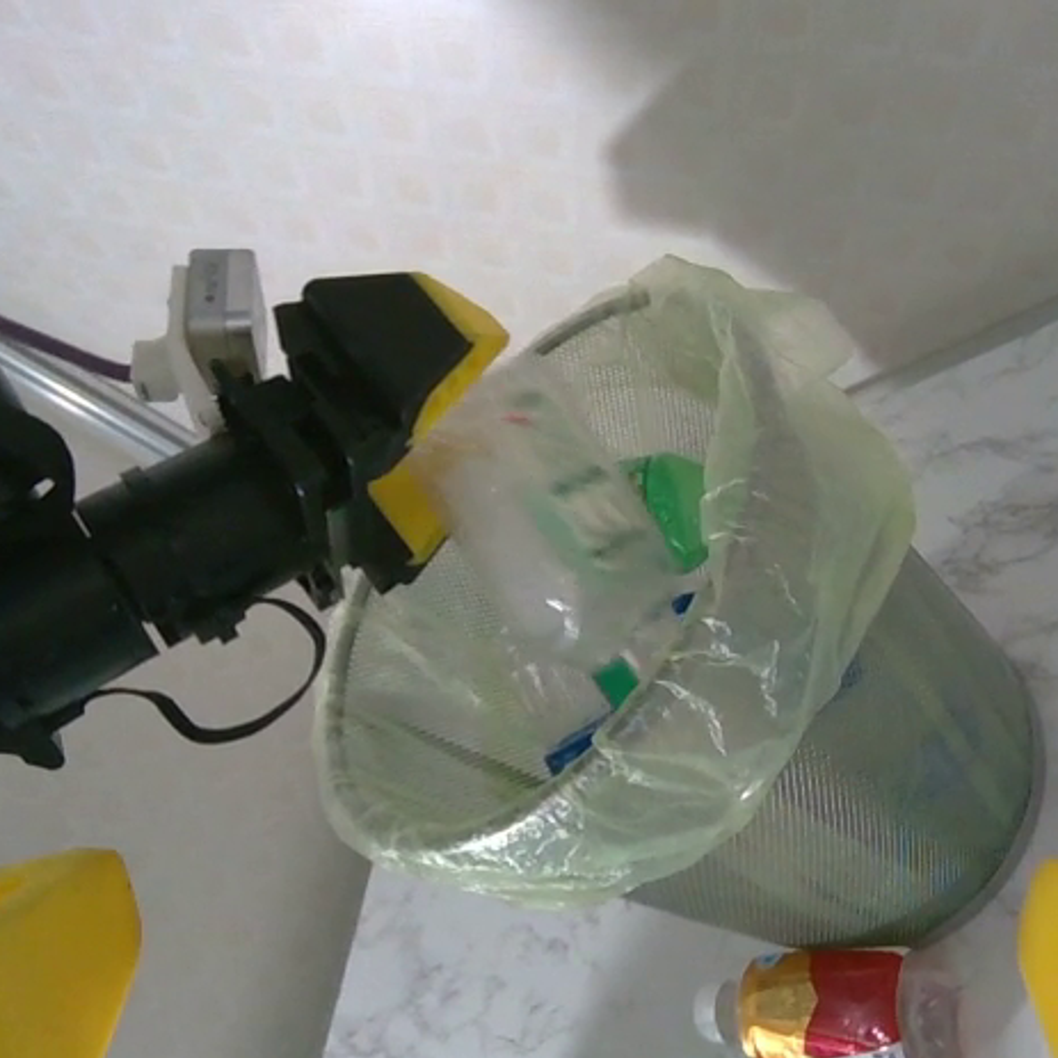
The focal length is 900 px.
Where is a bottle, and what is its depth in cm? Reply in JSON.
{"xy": [864, 1018], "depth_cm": 40.1}
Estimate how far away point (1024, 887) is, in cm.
43.6
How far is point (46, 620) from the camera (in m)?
0.265
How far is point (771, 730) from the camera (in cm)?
27.4
